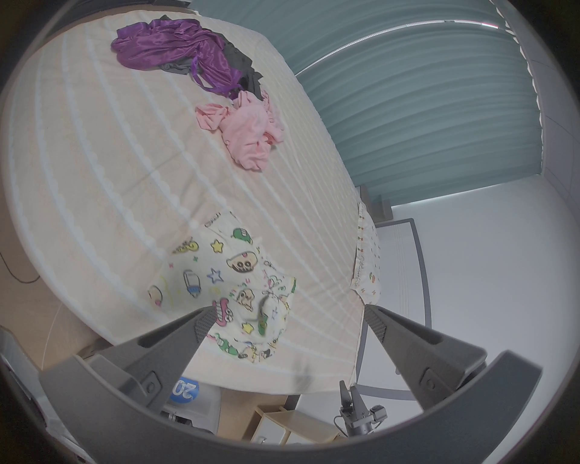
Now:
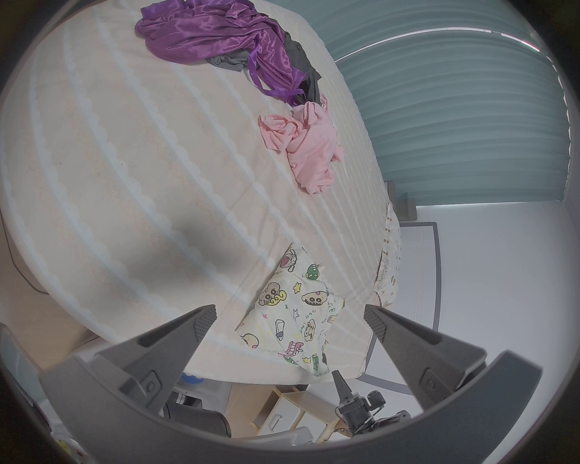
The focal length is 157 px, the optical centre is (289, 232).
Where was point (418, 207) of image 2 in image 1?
[393, 207]
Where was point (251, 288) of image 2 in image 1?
[169, 245]
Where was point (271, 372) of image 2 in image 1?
[202, 361]
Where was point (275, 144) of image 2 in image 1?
[209, 124]
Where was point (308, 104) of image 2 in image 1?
[241, 93]
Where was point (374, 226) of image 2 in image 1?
[343, 221]
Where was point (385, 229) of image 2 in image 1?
[358, 227]
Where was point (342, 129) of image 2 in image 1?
[295, 126]
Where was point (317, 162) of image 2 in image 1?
[246, 135]
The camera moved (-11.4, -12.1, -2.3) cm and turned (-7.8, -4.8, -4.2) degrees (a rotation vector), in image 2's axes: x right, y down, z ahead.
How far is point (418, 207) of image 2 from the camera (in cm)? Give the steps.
Match in image 1: (393, 207)
Lens distortion: too large to triangulate
Estimated depth ≈ 148.0 cm
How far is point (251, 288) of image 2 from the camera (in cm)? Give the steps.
Match in image 1: (169, 245)
Lens distortion: too large to triangulate
Estimated depth ≈ 25.7 cm
